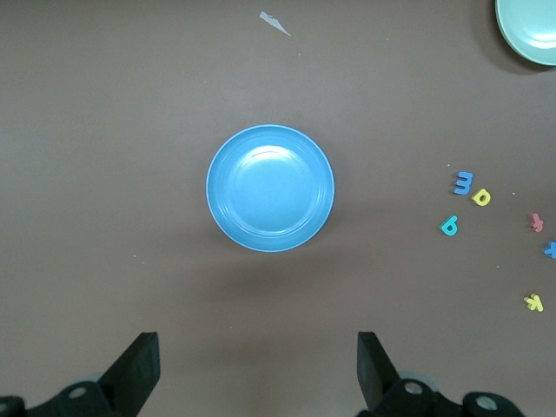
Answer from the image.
Gripper pointing at the blue plate at (269, 178) with under 5 cm of offset from its axis?
no
what's the forward distance to the blue plate at (269, 178) from the fingertips along the tool axis
roughly 38.0 cm
